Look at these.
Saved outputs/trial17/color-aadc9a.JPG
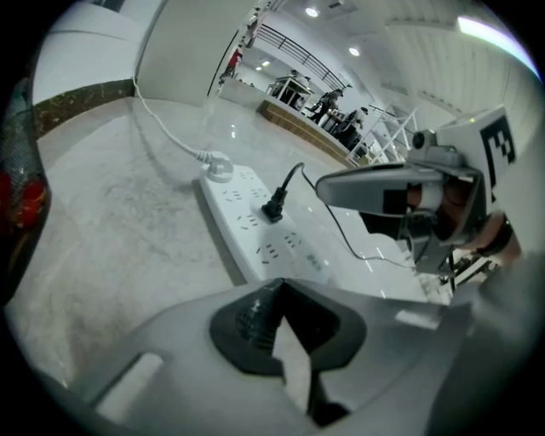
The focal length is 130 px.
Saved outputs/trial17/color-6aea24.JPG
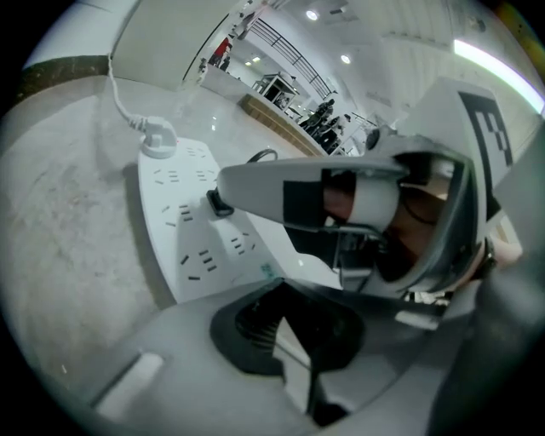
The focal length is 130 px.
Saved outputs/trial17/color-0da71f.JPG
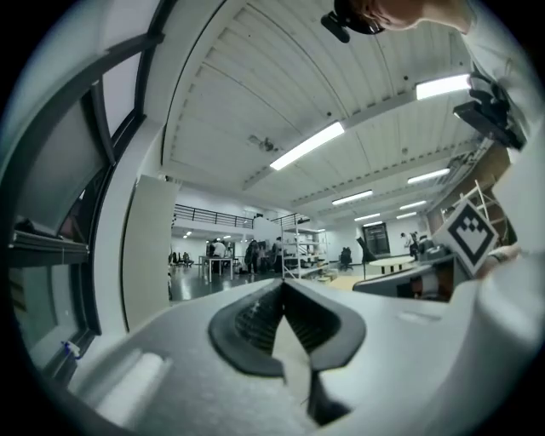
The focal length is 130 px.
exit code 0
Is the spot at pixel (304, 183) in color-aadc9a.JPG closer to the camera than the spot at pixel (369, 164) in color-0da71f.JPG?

yep

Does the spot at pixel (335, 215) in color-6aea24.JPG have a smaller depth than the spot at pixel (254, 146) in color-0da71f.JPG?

yep

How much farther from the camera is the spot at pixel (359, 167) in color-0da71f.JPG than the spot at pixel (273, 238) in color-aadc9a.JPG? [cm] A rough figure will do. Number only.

245

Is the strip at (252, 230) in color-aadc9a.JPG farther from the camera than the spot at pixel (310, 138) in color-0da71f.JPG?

nope

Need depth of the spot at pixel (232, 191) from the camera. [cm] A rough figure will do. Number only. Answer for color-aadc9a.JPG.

16

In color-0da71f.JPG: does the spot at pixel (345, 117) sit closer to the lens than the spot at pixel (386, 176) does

yep

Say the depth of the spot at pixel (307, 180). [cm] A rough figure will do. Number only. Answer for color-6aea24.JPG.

6

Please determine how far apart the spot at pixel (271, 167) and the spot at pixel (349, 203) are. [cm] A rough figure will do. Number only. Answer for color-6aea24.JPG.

5

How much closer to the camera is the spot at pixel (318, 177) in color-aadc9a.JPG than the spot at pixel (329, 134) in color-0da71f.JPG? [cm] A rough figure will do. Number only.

87

